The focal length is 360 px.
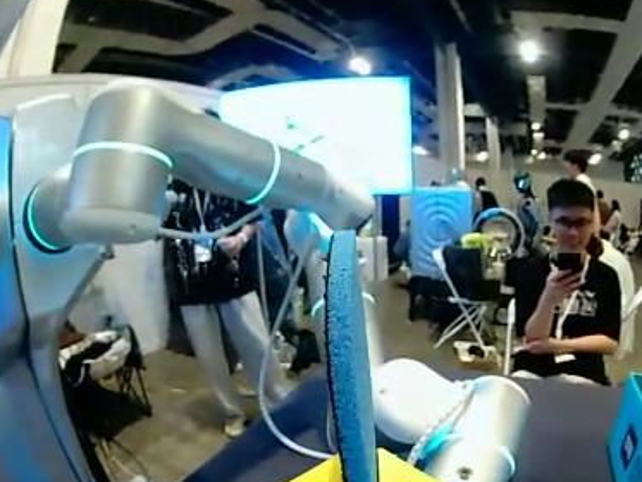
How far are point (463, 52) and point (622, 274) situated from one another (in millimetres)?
5168

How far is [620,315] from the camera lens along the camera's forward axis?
994mm

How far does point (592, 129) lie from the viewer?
5173 mm

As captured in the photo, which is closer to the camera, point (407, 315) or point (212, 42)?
point (407, 315)

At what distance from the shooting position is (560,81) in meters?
5.026

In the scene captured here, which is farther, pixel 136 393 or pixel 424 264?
pixel 424 264

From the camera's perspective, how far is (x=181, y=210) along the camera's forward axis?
1673mm

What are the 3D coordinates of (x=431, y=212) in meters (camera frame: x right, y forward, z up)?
(0.955, 3.090, 0.271)

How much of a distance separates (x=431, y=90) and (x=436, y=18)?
1371mm

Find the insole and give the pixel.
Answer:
(346, 343)

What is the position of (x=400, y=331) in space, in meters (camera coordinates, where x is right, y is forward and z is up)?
(0.719, 3.166, -0.816)

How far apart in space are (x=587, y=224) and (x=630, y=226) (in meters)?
5.913

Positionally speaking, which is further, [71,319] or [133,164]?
[71,319]

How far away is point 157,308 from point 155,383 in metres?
0.822

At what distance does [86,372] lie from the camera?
1.628 m

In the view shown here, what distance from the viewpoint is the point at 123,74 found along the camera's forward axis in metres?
3.212

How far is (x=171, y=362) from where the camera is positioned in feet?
9.026

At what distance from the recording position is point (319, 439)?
55.0 cm
